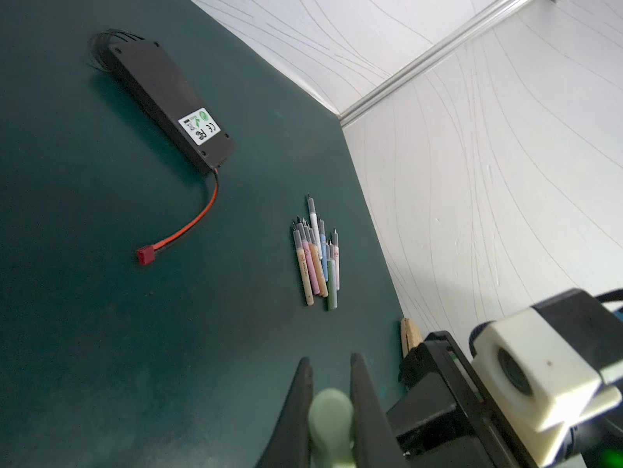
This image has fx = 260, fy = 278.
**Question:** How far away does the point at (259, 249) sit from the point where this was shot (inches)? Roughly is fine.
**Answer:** 14

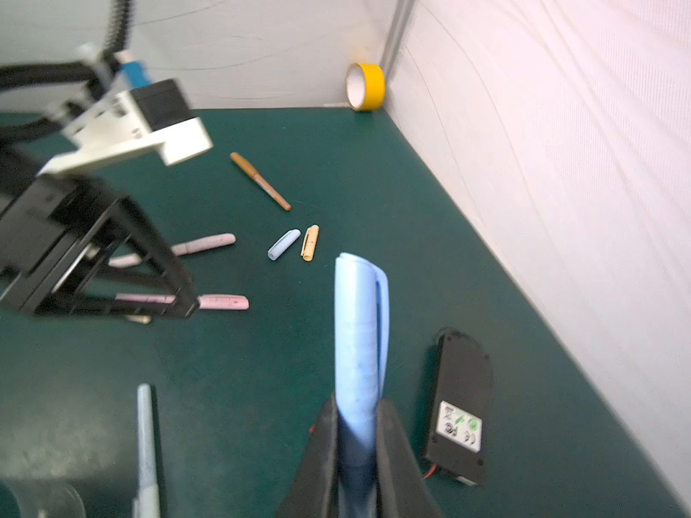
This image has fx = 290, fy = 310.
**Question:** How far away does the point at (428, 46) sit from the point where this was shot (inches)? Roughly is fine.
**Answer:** 23

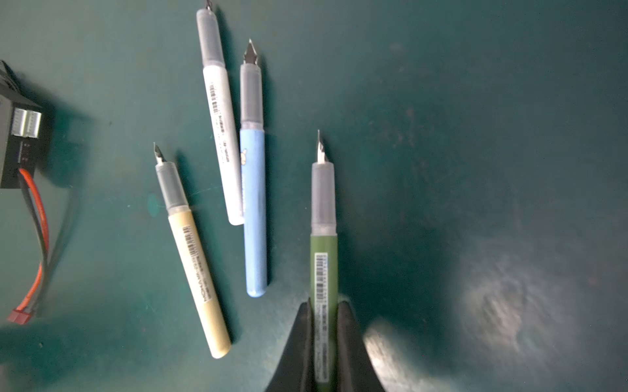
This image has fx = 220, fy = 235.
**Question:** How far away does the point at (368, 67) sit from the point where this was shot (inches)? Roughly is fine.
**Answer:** 4

